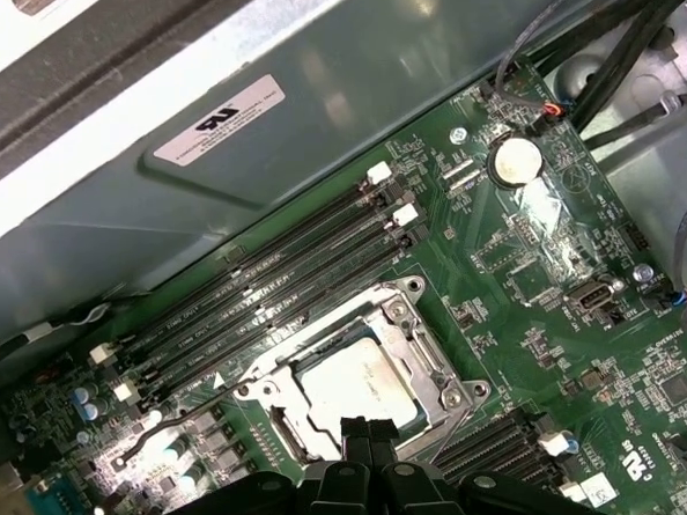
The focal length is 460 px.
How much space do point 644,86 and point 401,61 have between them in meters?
0.151

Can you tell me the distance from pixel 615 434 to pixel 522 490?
13.8 cm

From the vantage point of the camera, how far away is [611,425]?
0.667 ft

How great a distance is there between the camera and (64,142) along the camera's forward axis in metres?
0.064

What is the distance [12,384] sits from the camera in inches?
8.89

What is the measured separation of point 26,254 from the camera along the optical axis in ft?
0.361

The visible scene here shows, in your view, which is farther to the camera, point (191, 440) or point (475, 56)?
point (191, 440)

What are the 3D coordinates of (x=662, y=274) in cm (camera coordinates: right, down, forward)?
(14.0, 0.8, 19.9)

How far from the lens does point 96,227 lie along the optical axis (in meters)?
0.118

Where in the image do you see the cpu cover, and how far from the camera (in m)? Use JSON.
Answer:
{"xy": [428, 351], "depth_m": 0.202}

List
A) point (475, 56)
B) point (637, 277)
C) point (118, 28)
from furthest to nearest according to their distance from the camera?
point (637, 277) → point (475, 56) → point (118, 28)

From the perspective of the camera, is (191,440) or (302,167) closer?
(302,167)

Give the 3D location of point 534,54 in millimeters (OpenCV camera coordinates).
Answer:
(90, -95, 214)

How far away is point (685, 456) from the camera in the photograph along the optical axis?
197mm

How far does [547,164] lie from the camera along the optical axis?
20.2 centimetres

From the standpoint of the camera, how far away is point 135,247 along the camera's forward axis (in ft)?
0.504

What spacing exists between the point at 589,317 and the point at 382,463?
0.130 meters

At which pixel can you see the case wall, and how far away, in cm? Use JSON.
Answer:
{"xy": [319, 127], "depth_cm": 14.7}

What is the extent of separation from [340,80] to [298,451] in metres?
0.166
